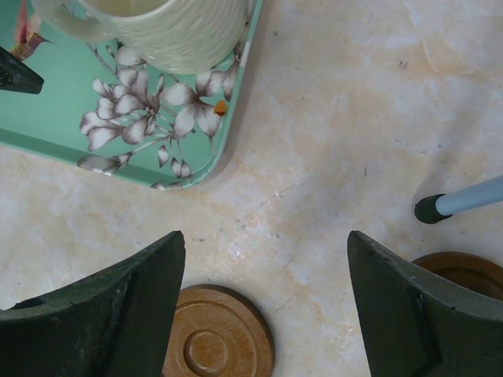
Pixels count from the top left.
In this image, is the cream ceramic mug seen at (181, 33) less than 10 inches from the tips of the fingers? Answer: yep
